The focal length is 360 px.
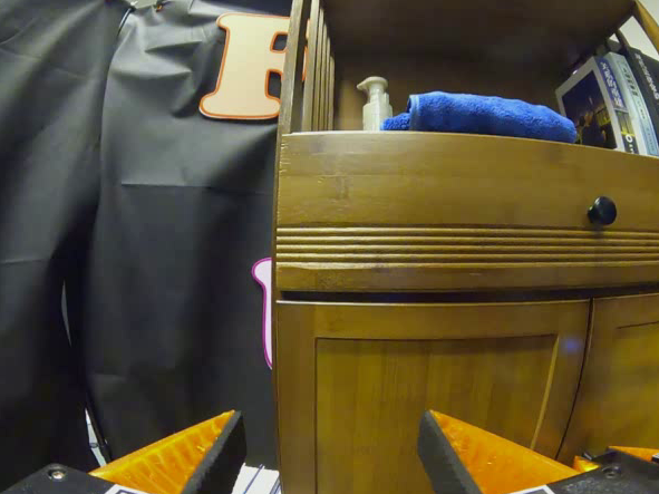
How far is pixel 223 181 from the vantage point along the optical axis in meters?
0.62

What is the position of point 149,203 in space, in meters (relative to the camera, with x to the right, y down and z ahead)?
(-0.313, -0.087, 0.561)

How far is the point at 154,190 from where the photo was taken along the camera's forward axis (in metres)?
0.57

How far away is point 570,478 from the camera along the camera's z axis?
2.44 inches

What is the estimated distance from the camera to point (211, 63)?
645 millimetres

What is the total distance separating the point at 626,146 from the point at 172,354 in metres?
0.82

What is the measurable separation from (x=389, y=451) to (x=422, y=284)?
173 mm

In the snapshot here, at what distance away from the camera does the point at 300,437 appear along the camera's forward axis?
0.27m

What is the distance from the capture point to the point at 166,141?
1.963 feet

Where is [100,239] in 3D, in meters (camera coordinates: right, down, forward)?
(-0.382, -0.016, 0.508)

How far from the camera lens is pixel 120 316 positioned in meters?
0.52

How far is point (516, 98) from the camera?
595mm

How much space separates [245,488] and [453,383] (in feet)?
1.18

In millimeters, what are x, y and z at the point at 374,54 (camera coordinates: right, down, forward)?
(92, -467, 653)

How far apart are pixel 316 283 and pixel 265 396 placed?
477mm

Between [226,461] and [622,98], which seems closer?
[226,461]

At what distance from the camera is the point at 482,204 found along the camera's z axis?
255 mm

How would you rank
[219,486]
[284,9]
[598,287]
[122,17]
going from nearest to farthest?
[219,486], [598,287], [122,17], [284,9]

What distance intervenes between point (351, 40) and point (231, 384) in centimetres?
80.5

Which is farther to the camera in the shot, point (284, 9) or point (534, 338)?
point (284, 9)

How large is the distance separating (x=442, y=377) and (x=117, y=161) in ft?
2.04

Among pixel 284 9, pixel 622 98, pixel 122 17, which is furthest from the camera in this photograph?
pixel 284 9

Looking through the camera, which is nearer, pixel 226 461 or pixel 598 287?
pixel 226 461
